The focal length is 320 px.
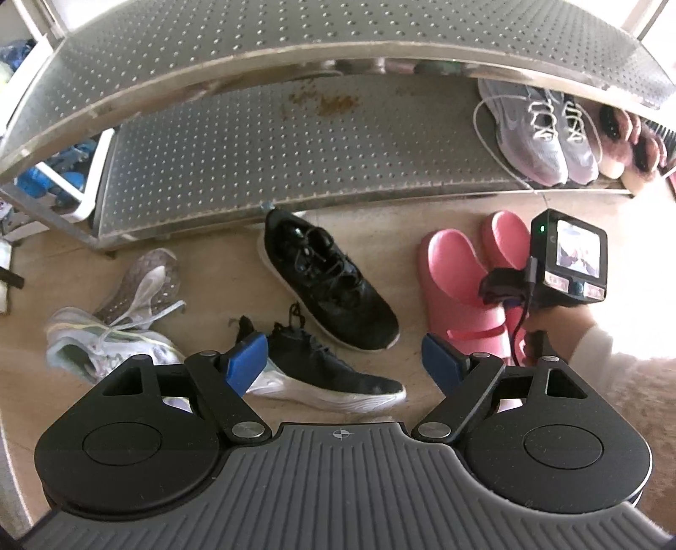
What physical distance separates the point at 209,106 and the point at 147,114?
35.5 centimetres

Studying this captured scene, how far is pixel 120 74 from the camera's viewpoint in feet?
0.657

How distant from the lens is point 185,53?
0.669 feet

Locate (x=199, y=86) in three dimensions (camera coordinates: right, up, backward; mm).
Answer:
(-116, 141, -199)

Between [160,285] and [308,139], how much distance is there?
1.067 ft

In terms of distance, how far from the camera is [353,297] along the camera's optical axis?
1.306 feet

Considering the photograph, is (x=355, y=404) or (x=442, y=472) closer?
(x=442, y=472)

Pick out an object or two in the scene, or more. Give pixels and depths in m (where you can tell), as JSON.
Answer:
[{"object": "fluffy pink slippers", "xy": [629, 143]}, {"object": "perforated steel rack shelf", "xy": [295, 149], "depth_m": 0.477}]

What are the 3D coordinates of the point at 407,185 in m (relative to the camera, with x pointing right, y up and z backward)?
(0.095, 0.122, -0.465)

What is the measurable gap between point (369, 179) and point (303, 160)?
0.108m

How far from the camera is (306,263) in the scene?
39.1cm

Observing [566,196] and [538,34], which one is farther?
[566,196]

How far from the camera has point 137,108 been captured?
0.196 meters

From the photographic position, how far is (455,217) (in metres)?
0.504

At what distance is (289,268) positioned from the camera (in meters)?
0.397

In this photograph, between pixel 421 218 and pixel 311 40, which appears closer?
pixel 311 40

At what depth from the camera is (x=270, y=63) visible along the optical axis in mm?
202

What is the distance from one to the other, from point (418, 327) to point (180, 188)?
17.32 inches
